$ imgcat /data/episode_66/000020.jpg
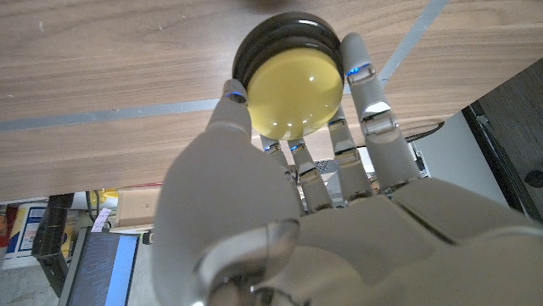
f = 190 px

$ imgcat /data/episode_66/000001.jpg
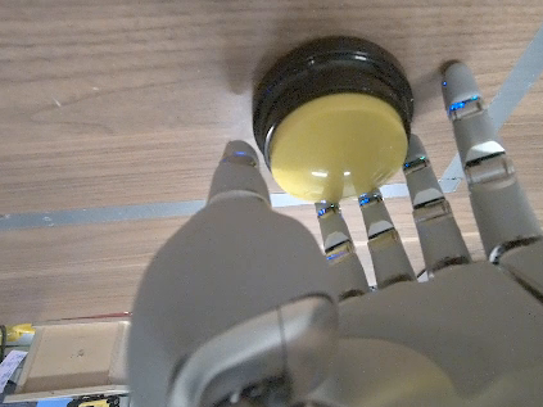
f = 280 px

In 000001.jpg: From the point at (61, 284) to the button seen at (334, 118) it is 372 millimetres.
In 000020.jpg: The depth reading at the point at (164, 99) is 224 millimetres.
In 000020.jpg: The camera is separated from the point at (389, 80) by 248 millimetres.
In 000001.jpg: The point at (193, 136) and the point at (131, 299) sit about 328 millimetres from each other.
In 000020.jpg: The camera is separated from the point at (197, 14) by 147 millimetres.
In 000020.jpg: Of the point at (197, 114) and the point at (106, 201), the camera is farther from the point at (106, 201).
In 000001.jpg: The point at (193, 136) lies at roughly 174 millimetres from the camera.
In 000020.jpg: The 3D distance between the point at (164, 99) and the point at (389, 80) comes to 285 millimetres.
